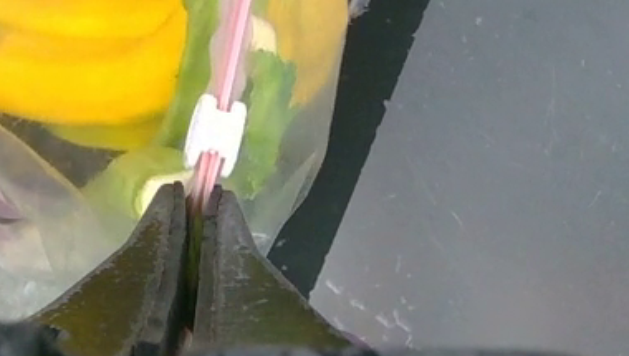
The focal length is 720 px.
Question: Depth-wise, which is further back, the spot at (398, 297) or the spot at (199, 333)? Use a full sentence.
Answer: Of the spot at (398, 297) and the spot at (199, 333), the one farther from the camera is the spot at (398, 297).

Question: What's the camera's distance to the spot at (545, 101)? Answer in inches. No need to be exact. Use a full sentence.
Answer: The camera's distance to the spot at (545, 101) comes out to 22 in.

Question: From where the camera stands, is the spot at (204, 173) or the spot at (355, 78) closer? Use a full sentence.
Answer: Of the two, the spot at (204, 173) and the spot at (355, 78), the one nearest the camera is the spot at (204, 173).

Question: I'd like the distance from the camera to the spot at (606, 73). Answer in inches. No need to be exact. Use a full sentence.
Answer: The spot at (606, 73) is at a depth of 23 in.

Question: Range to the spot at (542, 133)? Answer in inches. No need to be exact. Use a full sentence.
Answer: In this image, the depth of the spot at (542, 133) is roughly 21 in.

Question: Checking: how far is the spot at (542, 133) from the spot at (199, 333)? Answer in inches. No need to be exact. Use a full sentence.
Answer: From the spot at (542, 133) to the spot at (199, 333) it is 20 in.

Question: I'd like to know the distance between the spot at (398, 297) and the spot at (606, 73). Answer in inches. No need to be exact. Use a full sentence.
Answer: From the spot at (398, 297) to the spot at (606, 73) it is 10 in.

